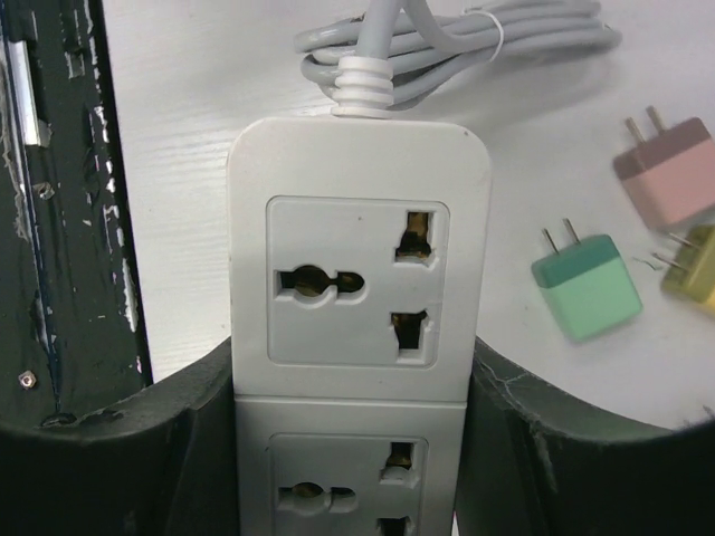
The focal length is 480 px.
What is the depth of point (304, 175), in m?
0.087
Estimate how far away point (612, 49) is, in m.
0.276
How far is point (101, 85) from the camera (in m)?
0.313
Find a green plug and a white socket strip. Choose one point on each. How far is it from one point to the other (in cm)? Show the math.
Green plug: at (587, 286), depth ≈ 25.2 cm
White socket strip: at (356, 279), depth ≈ 9.4 cm
Offset across the image ≈ 12.1 cm
Depth offset = 25.2 − 9.4 = 15.8 cm
Straight-line distance = √(offset across the image² + depth offset²) = √(12.1² + 15.8²) = 19.9 cm
